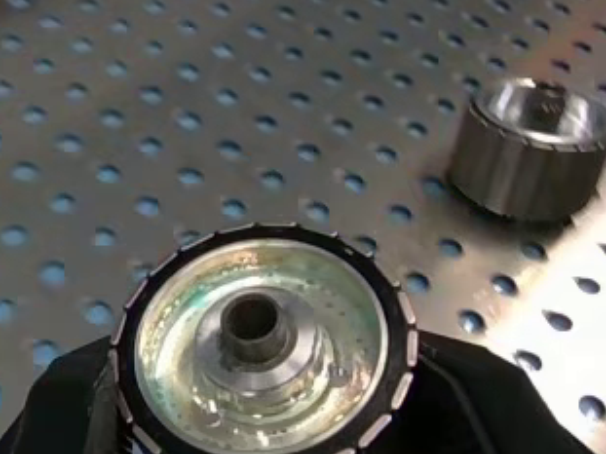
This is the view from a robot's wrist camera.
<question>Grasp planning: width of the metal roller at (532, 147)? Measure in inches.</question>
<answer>approx. 1.5 in</answer>
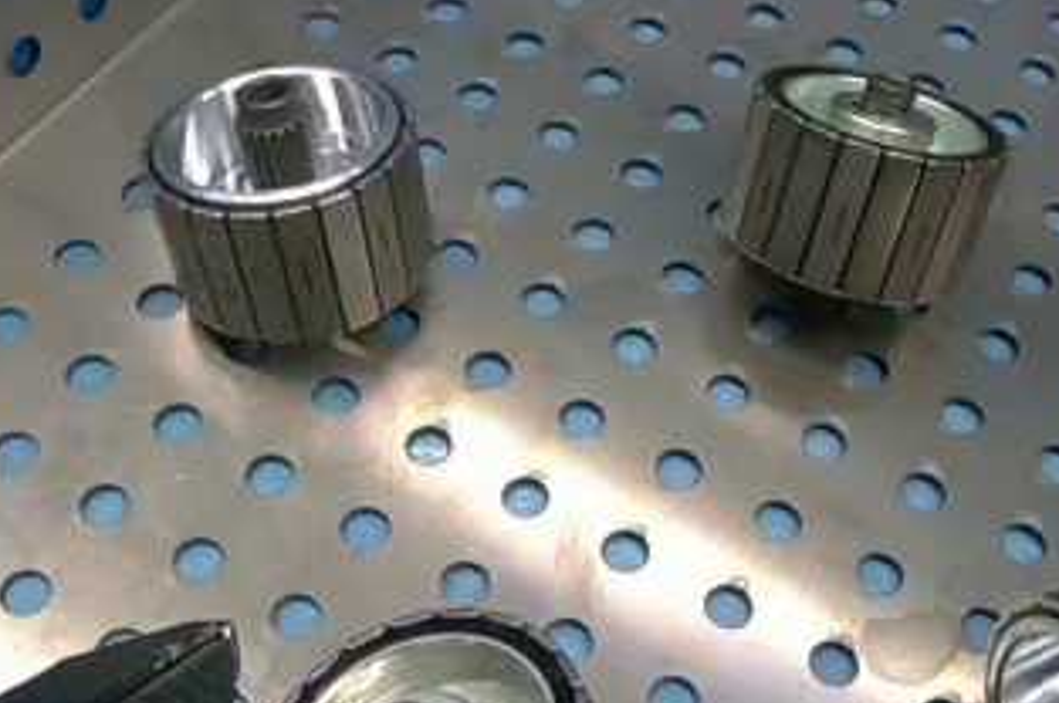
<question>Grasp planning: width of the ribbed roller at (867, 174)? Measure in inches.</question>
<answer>approx. 1.4 in</answer>
